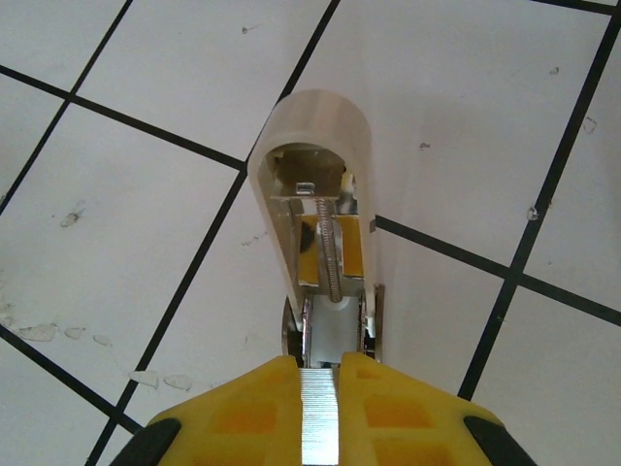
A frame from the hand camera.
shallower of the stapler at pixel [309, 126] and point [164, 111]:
the stapler at pixel [309, 126]
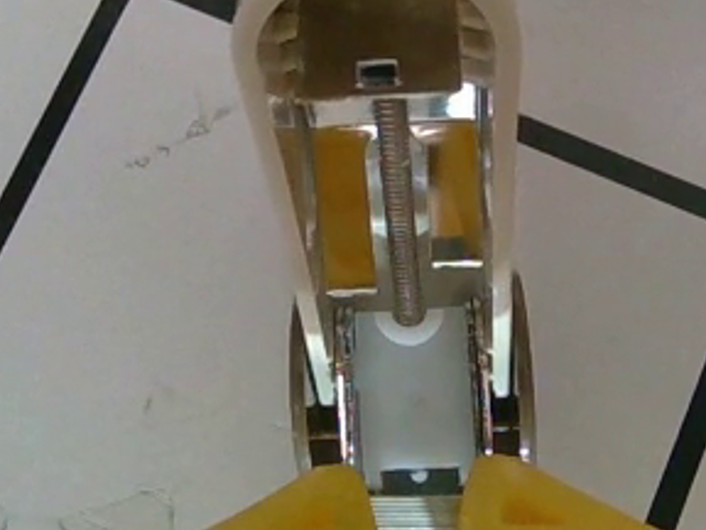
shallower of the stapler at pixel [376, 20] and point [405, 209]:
the stapler at pixel [376, 20]
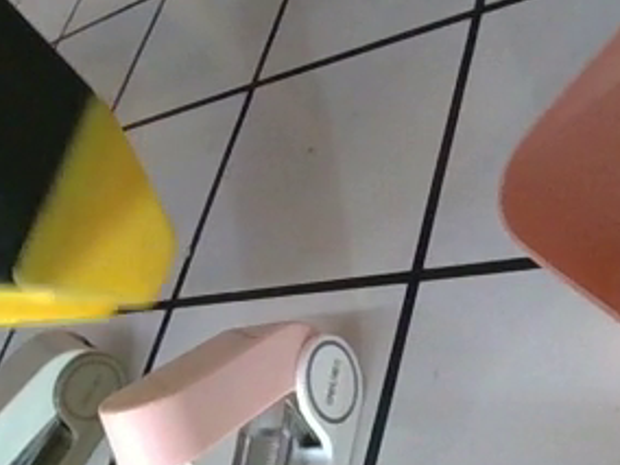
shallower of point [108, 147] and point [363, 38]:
point [108, 147]
